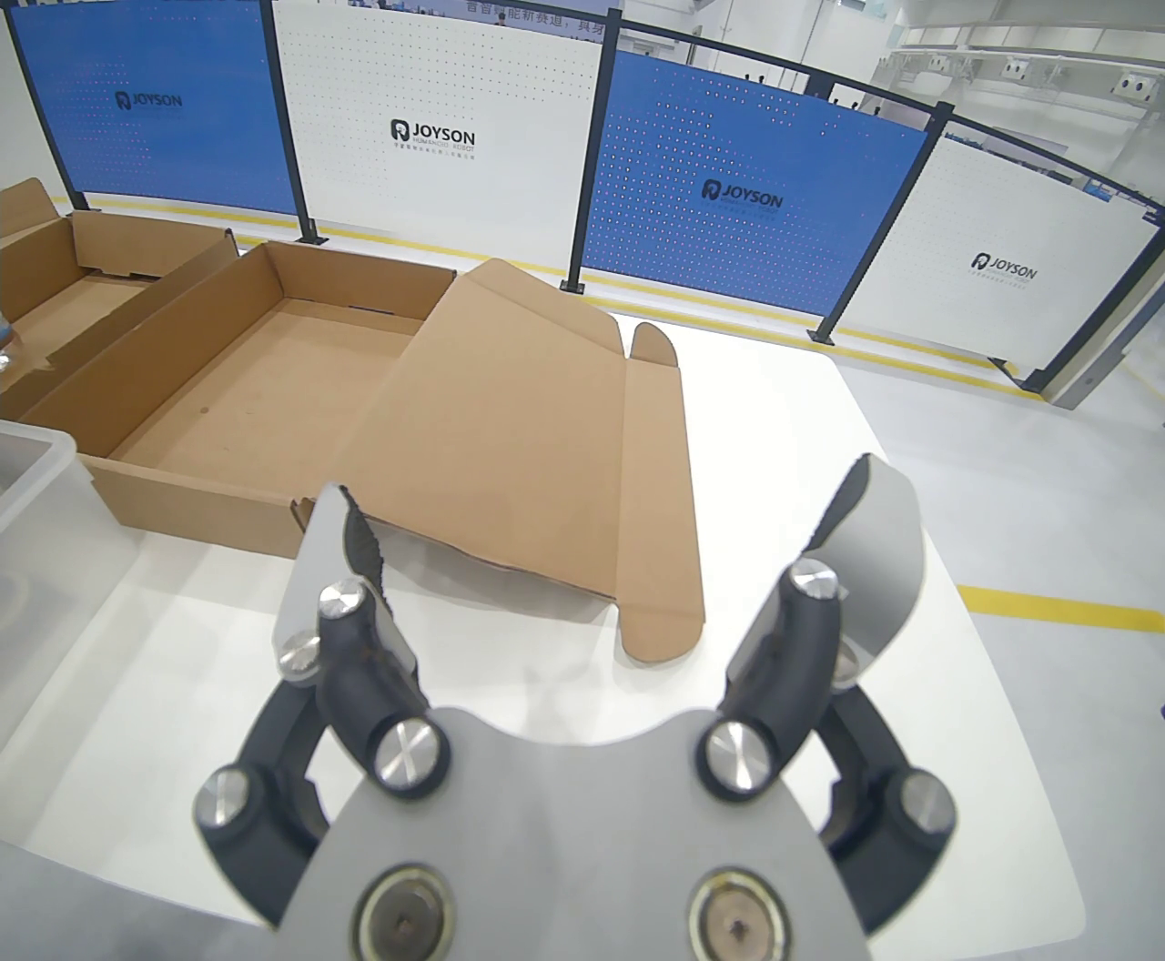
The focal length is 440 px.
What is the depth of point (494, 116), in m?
1.931
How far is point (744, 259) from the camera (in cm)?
229.1
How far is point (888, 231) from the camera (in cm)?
207.0
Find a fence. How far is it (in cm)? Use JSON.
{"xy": [548, 145], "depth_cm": 200.2}
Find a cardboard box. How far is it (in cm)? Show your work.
Position in the image: (499, 429)
Opposite edges: (117, 341), (691, 492)
Size in pixels = √((691 − 117)² + (492 − 341)²) = 594 px
Real size ≈ 48.3 cm
Depth = focal length × real size ÷ size in pixels = 440 × 48.3 ÷ 594 = 35.8 cm
